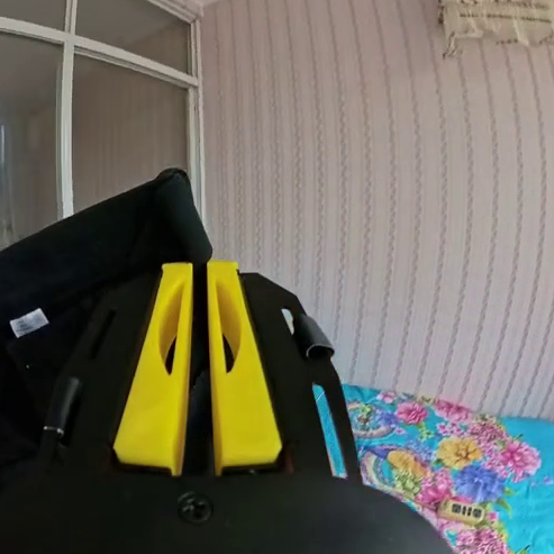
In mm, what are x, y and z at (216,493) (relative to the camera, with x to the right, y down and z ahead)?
(-8, 38, 48)

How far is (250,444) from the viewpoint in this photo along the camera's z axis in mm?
63

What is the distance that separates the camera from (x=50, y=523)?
0.034 metres

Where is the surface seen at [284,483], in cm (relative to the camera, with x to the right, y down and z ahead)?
(0.3, 3.8, 5.2)

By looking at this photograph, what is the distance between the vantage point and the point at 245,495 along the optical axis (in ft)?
0.160

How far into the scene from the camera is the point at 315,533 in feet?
0.148

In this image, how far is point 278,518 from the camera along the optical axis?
4.6 centimetres

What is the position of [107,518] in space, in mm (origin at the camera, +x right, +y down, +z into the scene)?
(-25, 42, 39)

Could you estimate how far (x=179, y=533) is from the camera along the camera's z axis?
0.134ft

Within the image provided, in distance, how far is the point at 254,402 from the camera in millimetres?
70

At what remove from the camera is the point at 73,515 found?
0.037m

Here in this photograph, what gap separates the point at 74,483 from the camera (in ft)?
0.136
